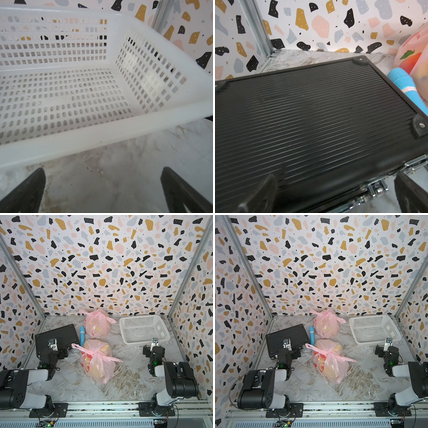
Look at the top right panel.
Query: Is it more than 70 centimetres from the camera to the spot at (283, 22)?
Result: Nope
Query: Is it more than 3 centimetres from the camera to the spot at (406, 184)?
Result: Yep
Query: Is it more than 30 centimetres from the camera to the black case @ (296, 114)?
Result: Nope
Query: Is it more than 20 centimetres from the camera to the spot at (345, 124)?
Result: Nope
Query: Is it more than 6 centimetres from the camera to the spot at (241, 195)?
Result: Yep
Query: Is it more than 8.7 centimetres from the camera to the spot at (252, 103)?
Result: Yep
